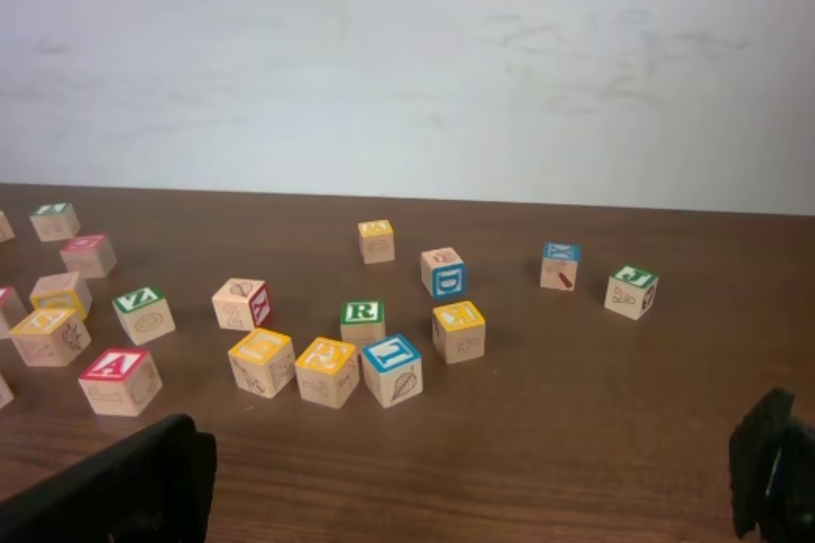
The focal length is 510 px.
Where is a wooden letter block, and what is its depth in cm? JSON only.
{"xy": [121, 379], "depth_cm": 31.6}
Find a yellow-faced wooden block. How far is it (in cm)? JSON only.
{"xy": [52, 339], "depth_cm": 36.1}
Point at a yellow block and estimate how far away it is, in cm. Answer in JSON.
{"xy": [325, 354], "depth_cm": 33.4}
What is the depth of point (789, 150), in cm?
58.3
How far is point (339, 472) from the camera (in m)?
0.290
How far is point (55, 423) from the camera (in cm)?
32.0
